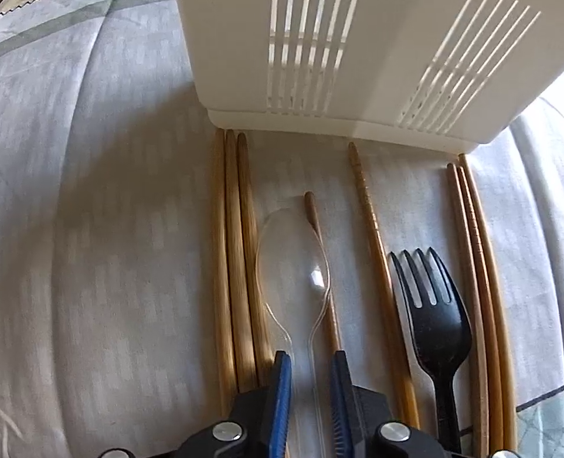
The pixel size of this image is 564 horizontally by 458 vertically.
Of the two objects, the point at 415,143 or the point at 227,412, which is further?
the point at 415,143

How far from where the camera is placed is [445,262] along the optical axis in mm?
146

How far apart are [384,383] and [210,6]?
0.481 ft

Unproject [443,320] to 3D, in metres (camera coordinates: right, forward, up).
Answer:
(0.064, 0.129, -0.035)

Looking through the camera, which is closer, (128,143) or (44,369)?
(44,369)

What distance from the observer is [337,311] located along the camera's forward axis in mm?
137

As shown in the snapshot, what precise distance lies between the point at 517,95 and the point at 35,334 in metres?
0.222

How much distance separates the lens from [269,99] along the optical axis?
5.42 inches

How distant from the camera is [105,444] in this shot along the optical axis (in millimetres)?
114

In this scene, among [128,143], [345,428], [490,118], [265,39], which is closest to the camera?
[345,428]

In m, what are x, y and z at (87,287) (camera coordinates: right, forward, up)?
(-0.082, 0.135, -0.022)

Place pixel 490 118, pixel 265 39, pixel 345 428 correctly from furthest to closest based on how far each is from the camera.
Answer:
pixel 490 118 → pixel 265 39 → pixel 345 428

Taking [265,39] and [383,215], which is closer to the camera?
[265,39]

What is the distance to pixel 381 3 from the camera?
8.7 centimetres

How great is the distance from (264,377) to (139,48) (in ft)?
0.615

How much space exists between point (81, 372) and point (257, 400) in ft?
0.271

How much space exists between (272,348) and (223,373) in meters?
0.021

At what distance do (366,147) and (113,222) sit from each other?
0.387 ft

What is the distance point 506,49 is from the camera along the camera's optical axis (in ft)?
0.300

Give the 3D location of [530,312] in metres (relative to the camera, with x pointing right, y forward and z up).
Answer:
(0.119, 0.140, -0.037)

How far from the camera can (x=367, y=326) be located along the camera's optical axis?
0.135 m

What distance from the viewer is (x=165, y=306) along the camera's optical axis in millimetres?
135

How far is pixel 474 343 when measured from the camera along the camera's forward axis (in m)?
0.133
